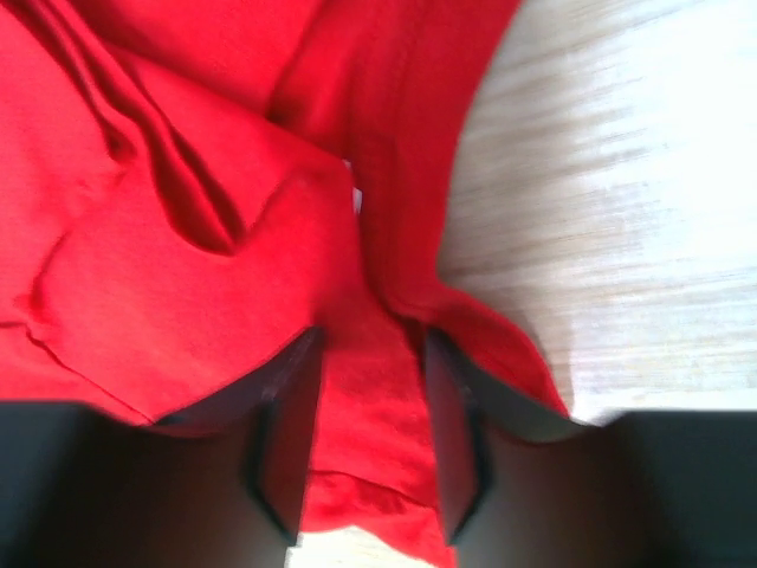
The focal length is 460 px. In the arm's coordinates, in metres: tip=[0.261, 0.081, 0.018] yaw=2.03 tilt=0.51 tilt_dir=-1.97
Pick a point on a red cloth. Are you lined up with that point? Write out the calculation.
Red cloth: pixel (180, 227)
Spot straight below the gripper: (371, 339)
Gap right in the picture ~ -0.062 m
Gap up in the picture ~ 0.032 m
Picture right, in the arm's axes = (cos(yaw), sin(yaw)) = (cos(2.03), sin(2.03)) = (-0.443, 0.896)
Picture up, in the arm's axes = (-sin(yaw), cos(yaw)) = (-0.896, -0.443)
Move = gap right * picture right + gap up * picture up = -0.062 * (-0.443, 0.896) + 0.032 * (-0.896, -0.443) = (-0.001, -0.070) m
Target = tip + move = (0.261, 0.081) + (-0.001, -0.070) = (0.260, 0.011) m
Distance to move = sqrt((-0.001)**2 + (-0.070)**2) = 0.070 m
Lined up (within 0.02 m)? 0.070 >= 0.02, so no
